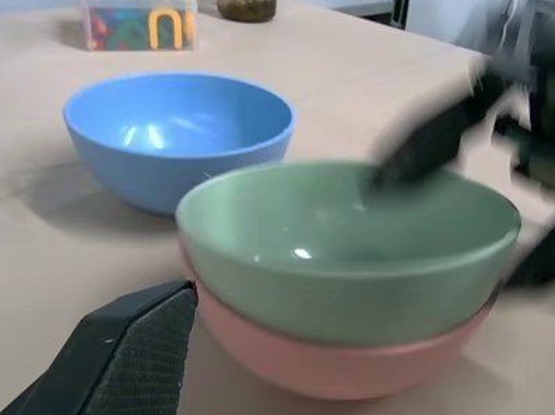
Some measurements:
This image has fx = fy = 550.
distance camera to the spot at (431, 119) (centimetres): 23.8
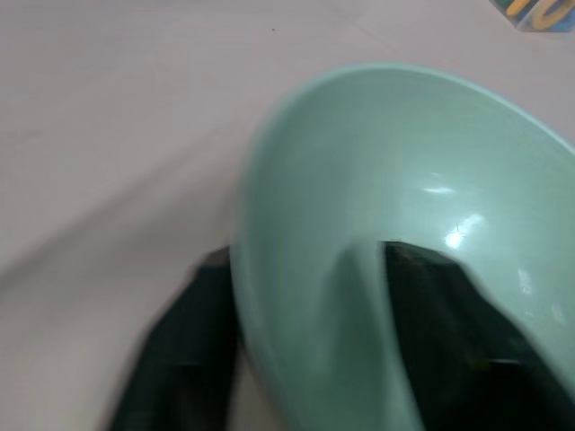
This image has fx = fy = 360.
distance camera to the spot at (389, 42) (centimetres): 25.1
